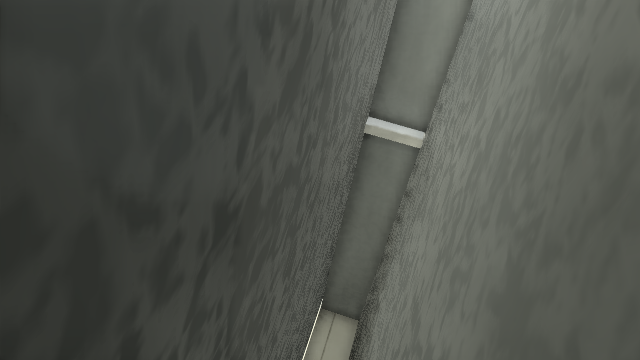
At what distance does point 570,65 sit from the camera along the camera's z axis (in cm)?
25.6

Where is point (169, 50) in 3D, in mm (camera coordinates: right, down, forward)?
(-42, -36, 145)

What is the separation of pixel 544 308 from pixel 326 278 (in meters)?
1.42

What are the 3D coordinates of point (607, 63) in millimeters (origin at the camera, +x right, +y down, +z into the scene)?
(115, -47, 208)

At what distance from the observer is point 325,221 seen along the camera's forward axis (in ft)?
2.91

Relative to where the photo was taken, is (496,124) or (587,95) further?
(496,124)

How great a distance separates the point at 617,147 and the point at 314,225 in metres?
0.55

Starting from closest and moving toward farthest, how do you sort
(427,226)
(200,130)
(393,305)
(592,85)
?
1. (200,130)
2. (592,85)
3. (427,226)
4. (393,305)

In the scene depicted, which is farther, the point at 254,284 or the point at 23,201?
the point at 254,284

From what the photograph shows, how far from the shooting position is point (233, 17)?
0.19m

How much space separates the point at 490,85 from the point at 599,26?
25.5cm

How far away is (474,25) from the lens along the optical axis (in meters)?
0.81

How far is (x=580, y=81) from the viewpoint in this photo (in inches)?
9.20

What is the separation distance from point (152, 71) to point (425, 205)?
0.63 metres

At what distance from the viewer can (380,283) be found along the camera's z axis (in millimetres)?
1225

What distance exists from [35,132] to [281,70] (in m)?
0.19

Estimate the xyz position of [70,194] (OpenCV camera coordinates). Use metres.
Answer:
(-0.057, 0.003, 0.119)

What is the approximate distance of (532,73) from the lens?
13.00 inches

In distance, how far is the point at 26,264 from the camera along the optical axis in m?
0.11

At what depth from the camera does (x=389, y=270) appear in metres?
1.06

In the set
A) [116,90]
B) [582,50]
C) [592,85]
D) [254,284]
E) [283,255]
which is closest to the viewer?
[116,90]

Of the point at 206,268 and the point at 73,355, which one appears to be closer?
the point at 73,355

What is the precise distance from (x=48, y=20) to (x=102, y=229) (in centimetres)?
6.1
